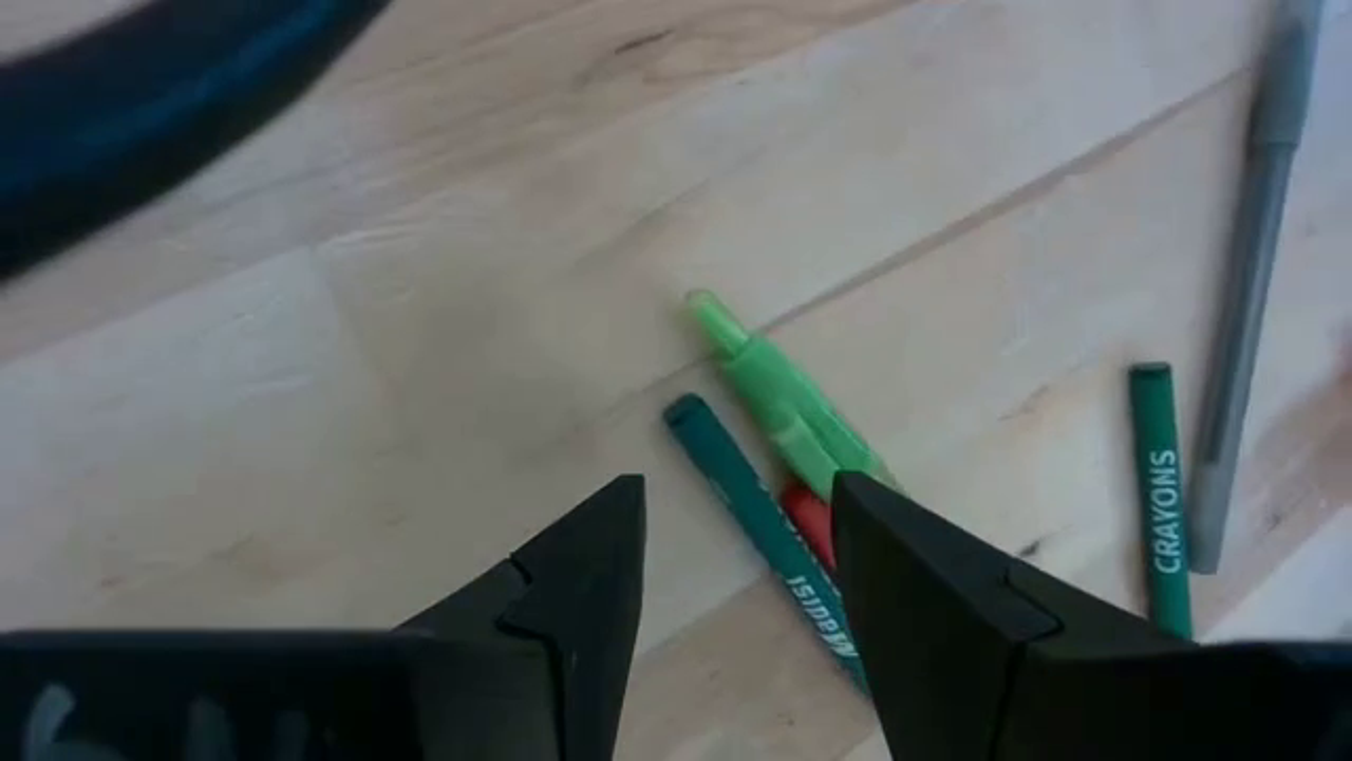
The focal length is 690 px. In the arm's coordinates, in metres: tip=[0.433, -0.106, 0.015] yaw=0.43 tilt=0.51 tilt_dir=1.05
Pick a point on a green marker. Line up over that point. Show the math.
Green marker: pixel (814, 440)
Where the gripper would land: (700, 487)
Offset right in the image ≈ 0.020 m
Offset up in the image ≈ 0.007 m
Image right, in the arm's axes = (cos(yaw), sin(yaw)) = (cos(0.43), sin(0.43)) = (0.909, 0.417)
Image up, in the arm's axes = (-sin(yaw), cos(yaw)) = (-0.417, 0.909)
Move = offset right × image right + offset up × image up = 0.020 × (0.909, 0.417) + 0.007 × (-0.417, 0.909) = (0.015, 0.015) m
Goal = tip + move = (0.433, -0.106) + (0.015, 0.015) = (0.448, -0.091) m
Length of the move = √(0.015² + 0.015²) = 0.021 m
Lined up before moving (within 0.02 m)? 0.021 ≥ 0.02, so no
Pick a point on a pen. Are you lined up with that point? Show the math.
Pen: pixel (1289, 66)
Where the gripper would land: (700, 487)
Offset right in the image ≈ 0.167 m
Offset up in the image ≈ 0.098 m
Image right, in the arm's axes = (cos(yaw), sin(yaw)) = (cos(0.43), sin(0.43)) = (0.909, 0.417)
Image up, in the arm's axes = (-sin(yaw), cos(yaw)) = (-0.417, 0.909)
Move = offset right × image right + offset up × image up = 0.167 × (0.909, 0.417) + 0.098 × (-0.417, 0.909) = (0.111, 0.159) m
Goal = tip + move = (0.433, -0.106) + (0.111, 0.159) = (0.544, 0.053) m
Length of the move = √(0.111² + 0.159²) = 0.194 m
Lined up (within 0.02 m)? 0.194 ≥ 0.02, so no
